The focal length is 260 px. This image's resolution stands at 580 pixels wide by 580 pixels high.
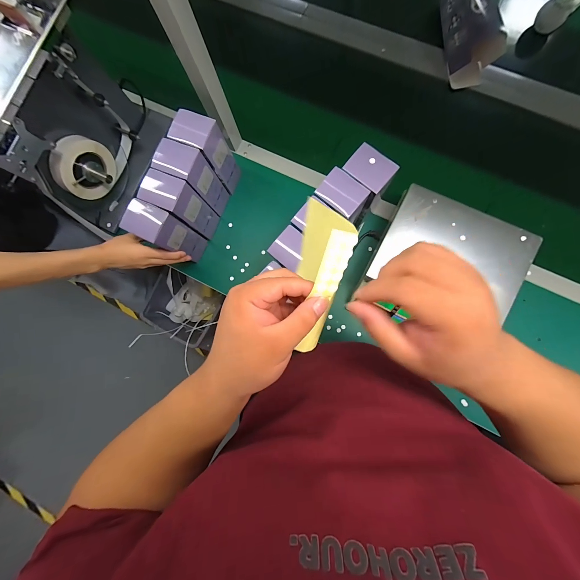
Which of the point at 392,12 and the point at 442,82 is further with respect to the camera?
the point at 392,12

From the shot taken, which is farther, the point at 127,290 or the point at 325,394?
the point at 127,290

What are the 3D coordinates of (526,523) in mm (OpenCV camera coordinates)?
(154, 152, 169)

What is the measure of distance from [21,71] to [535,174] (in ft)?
4.018

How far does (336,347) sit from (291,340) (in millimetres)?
157

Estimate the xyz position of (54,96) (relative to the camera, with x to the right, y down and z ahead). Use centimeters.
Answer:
(-46.5, -38.3, 51.3)

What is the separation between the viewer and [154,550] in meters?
0.173

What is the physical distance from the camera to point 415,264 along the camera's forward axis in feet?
0.595

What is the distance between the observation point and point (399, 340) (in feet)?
0.655

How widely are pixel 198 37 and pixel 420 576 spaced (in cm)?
70.0

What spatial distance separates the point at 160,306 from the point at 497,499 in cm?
103.7

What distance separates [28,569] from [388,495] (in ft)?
0.982

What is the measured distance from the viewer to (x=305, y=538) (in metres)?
0.172

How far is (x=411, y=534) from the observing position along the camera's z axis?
0.583 ft

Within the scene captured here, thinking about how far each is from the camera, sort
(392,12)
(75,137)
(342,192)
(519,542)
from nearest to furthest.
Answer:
1. (519,542)
2. (342,192)
3. (75,137)
4. (392,12)

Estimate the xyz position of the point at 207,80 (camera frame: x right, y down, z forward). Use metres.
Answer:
(-0.158, -0.401, 0.497)

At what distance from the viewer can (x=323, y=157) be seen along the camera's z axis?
2.567ft

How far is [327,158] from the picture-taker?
2.566 feet

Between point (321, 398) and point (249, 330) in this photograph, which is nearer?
point (249, 330)

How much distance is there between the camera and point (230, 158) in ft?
1.952

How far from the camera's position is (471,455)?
0.222 metres

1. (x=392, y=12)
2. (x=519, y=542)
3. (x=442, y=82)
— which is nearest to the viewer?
(x=519, y=542)

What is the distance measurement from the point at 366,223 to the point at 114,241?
0.564 m
